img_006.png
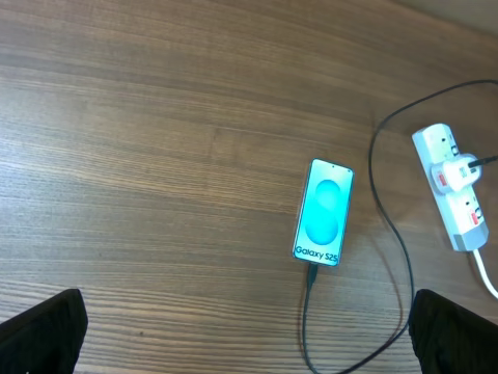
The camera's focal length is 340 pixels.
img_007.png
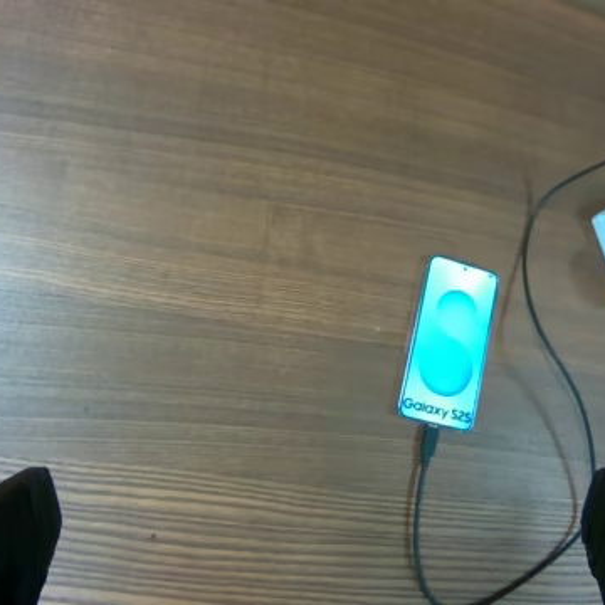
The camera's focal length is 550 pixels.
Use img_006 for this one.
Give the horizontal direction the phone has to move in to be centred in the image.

Left

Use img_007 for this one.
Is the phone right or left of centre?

Right

